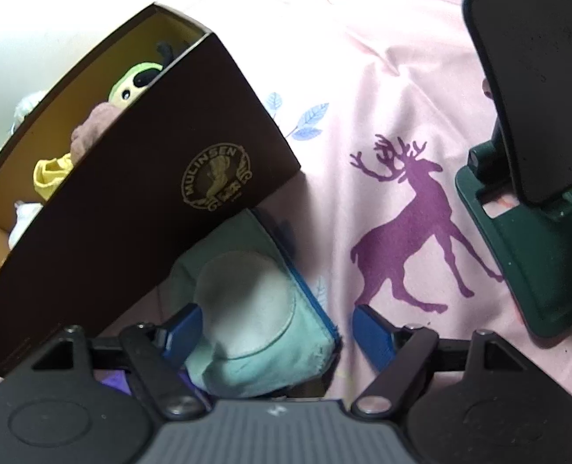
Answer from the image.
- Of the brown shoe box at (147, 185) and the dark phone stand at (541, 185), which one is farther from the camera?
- the brown shoe box
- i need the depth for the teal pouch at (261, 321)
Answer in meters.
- approx. 0.163 meters
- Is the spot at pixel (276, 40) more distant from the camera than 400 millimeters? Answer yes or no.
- no
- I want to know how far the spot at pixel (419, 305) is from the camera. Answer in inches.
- approx. 5.8 inches
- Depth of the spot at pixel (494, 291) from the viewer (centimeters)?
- approx. 13.5 centimeters
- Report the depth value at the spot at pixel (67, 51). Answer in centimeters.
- approx. 43.2 centimeters
